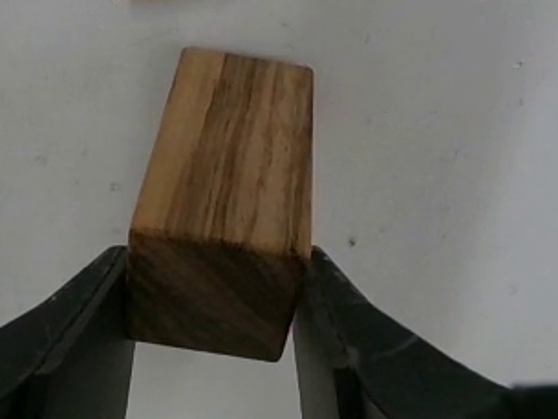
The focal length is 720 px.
Report the depth value at the spot at 399,90. ~167 mm
Looking at this photo, what's the depth of the spot at 15,227? ~186 mm
between the spot at 275,251 and the spot at 198,26 which is further from camera the spot at 198,26
So how far away from us is the spot at 419,75 in this picture? ~165 mm
